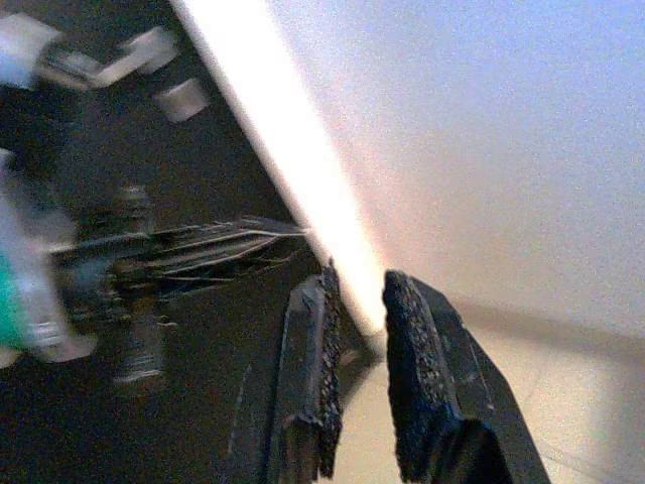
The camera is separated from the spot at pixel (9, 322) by 155 mm.
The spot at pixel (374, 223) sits 946 mm from the camera.
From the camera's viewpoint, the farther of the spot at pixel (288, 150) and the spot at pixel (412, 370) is the spot at pixel (288, 150).
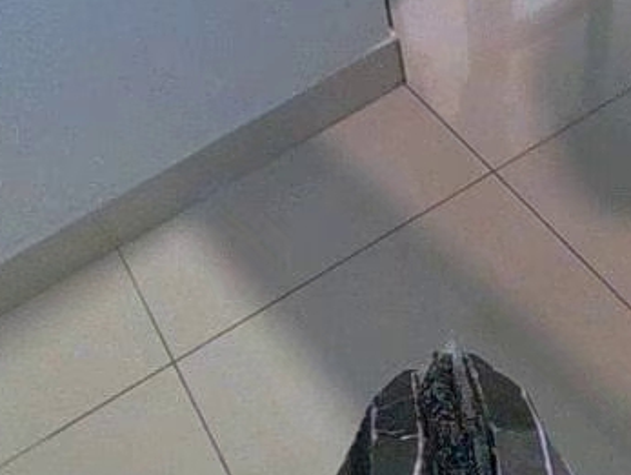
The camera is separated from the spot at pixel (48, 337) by 1050 mm.
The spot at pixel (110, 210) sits 1070 mm from the camera.
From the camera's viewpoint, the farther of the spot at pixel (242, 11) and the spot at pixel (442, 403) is the spot at pixel (242, 11).
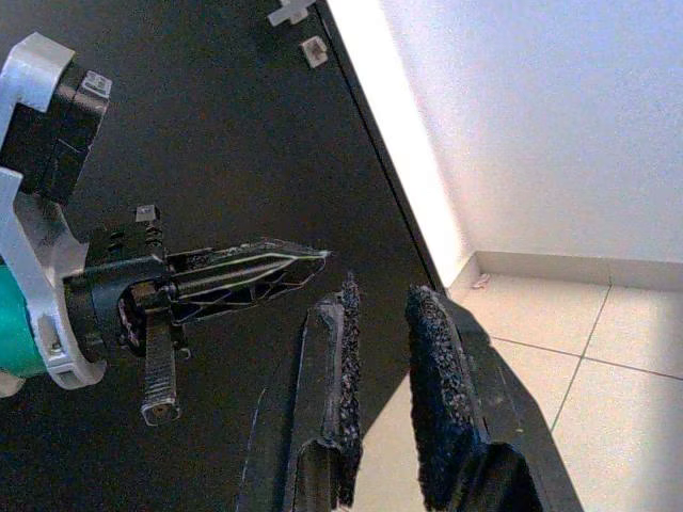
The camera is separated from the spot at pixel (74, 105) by 151 mm.
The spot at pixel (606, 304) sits 974 mm from the camera.
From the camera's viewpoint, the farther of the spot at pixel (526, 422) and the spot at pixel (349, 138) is the spot at pixel (349, 138).
